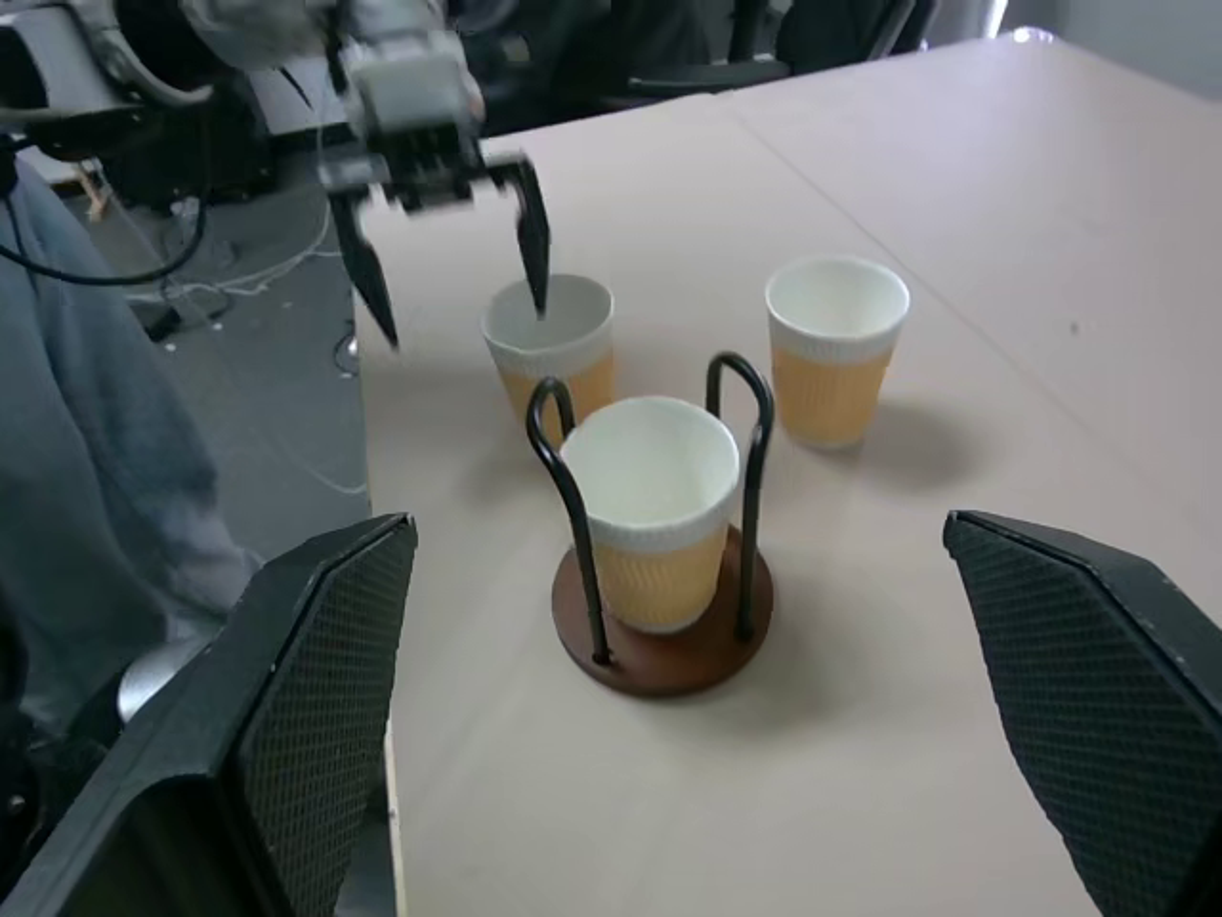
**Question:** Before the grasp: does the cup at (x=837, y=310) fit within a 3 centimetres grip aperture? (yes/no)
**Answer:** no

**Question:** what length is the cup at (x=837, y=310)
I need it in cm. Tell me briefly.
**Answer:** Estimated 10.0 centimetres.

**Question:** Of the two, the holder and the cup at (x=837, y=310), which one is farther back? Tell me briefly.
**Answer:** That's the cup.

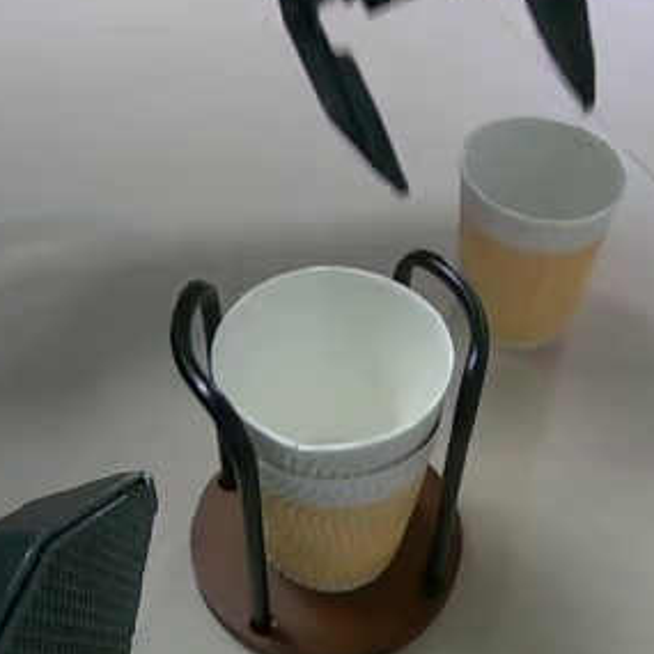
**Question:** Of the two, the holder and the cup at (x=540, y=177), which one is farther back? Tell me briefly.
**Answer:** That's the cup.

